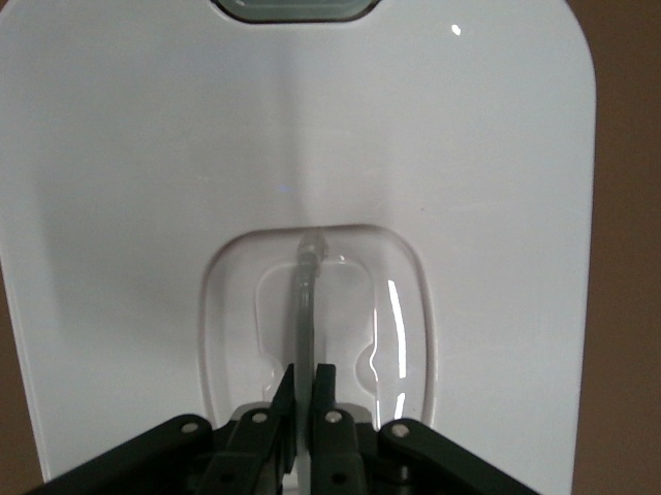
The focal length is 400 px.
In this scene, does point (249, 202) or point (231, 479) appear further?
point (249, 202)

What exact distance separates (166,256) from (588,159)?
169 millimetres

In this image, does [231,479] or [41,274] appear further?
[41,274]

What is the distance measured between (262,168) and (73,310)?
92 mm

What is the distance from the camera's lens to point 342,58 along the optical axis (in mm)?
141

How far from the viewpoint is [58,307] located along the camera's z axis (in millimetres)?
153

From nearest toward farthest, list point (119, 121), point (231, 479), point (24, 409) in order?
point (231, 479)
point (119, 121)
point (24, 409)

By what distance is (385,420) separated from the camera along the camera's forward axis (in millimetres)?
170

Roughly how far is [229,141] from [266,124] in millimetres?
15

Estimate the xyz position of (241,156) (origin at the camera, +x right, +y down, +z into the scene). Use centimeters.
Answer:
(-3.4, -3.5, 14.6)

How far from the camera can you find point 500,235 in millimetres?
160

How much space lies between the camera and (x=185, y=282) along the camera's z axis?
0.509 ft

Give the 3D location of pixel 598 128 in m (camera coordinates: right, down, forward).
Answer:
(0.105, -0.049, 0.157)

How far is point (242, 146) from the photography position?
0.14 meters

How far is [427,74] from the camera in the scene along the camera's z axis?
0.14m

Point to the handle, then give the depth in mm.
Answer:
(306, 299), 156 mm

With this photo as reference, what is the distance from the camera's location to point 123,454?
0.10 metres

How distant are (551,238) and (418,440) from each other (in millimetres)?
102
